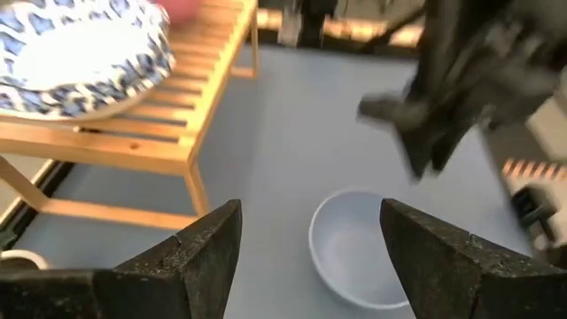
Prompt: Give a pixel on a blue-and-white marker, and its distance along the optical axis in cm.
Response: not in frame

